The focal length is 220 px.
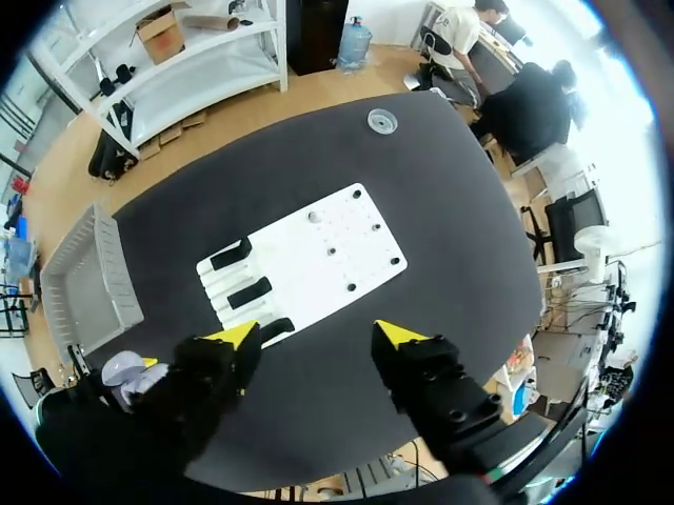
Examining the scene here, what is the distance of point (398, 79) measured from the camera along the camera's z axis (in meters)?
1.385

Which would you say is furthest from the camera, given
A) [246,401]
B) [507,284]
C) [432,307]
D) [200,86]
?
[200,86]

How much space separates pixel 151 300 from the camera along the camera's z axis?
294 millimetres

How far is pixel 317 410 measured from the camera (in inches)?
11.37

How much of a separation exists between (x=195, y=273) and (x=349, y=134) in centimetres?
36.5

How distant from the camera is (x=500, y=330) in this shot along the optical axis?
345 millimetres

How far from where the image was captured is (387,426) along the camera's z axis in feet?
0.957

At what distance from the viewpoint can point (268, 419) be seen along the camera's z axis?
277 mm

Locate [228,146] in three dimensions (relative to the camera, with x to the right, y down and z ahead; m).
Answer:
(-0.176, -0.182, 0.355)

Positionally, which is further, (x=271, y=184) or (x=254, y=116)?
(x=254, y=116)

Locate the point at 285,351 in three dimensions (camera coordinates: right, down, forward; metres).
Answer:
(-0.057, 0.160, 0.304)

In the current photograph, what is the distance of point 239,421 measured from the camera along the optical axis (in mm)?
270

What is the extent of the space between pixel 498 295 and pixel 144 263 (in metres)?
0.698

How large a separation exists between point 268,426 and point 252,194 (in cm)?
39.6

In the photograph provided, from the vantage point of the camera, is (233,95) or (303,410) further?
(233,95)

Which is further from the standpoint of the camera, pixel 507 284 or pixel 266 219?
pixel 507 284

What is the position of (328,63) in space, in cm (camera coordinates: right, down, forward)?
(3.2, -135.8, 125.0)

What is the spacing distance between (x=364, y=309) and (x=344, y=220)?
142 mm

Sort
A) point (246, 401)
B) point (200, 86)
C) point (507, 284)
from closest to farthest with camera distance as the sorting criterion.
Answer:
point (246, 401) < point (507, 284) < point (200, 86)

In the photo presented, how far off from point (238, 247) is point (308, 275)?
10.8cm

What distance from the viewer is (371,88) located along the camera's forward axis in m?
1.326

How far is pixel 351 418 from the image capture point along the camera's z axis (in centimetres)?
29.1

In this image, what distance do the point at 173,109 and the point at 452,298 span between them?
1700mm
